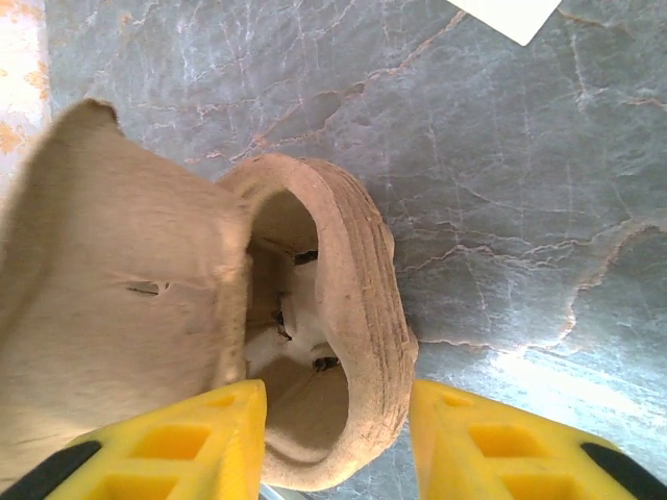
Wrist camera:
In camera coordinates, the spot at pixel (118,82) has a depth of 12 inches.
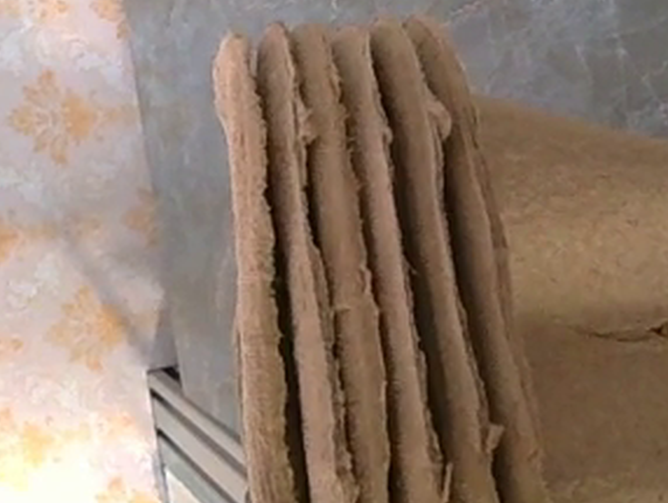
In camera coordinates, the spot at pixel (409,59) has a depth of 4 inches.
